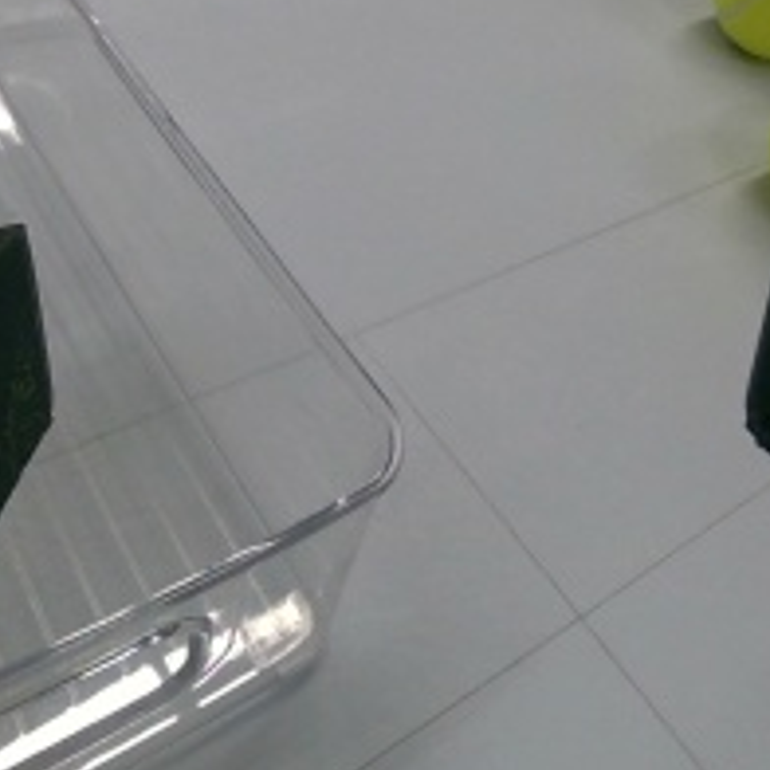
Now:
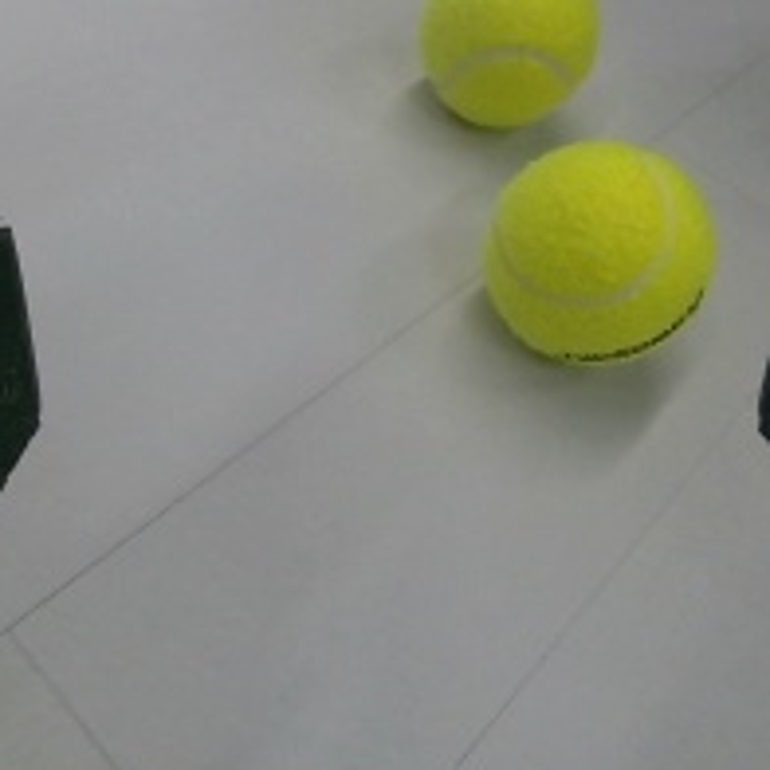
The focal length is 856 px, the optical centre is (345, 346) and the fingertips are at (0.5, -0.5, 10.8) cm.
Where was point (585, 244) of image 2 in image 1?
out of view
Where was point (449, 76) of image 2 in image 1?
[741, 2]
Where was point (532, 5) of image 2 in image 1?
out of view
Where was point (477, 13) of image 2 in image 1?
out of view
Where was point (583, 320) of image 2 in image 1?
out of view
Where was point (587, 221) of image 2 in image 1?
out of view
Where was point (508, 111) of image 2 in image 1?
out of view
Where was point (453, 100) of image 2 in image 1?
[739, 31]
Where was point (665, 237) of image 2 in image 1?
out of view
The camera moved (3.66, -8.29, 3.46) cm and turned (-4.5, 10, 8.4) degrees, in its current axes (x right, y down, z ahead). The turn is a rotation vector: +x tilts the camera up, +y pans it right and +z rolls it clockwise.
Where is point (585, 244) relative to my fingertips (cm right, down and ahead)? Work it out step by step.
Match in image 1: out of view, so can't triangulate
Estimated depth ~ 22.8 cm
Right of the camera = (x - centre x) * depth / focal length = (585 - 345) * 22.8 / 856 = 6.4 cm
Down from the camera = (y - centre y) * depth / focal length = (244 - 346) * 22.8 / 856 = -2.7 cm
From the fingertips = (right, down, depth) - fingertips = (6.4, -2.7, 22.8) - (0.5, -0.5, 10.8) = (5.9, -2.2, 12.0) cm
Would closing now pinch that exact spot? no
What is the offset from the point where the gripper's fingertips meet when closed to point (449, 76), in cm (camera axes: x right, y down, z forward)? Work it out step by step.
Match in image 1: (741, 2)
Lens distortion: small
Corrected for the turn = (741, 2) rotated by (4.5, -10, -8.4) degrees = (526, -99)
Shift in y = -99 - 76 = -175 px
Pixels from centre = -99 - 346 = -445 px
Depth = (focal length * move down - pixels from centre * move ahead) / shift = (856 * (-8.29) - (-445) * 3.46) / (-175) = (-7096.24 - (-1539.7)) / (-175) = -5556.54 / (-175) = 31.8 cm
Right of the camera = (x - centre x) * depth / focal length = (449 - 345) * 31.8 / 856 = 3.9 cm
Down from the camera = (y - centre y) * depth / focal length = (76 - 346) * 31.8 / 856 = -10.0 cm
From the fingertips = (right, down, depth) - fingertips = (3.9, -10.0, 31.8) - (0.5, -0.5, 10.8) = (3.4, -9.5, 21.0) cm
Would closing now pinch that exact spot? no
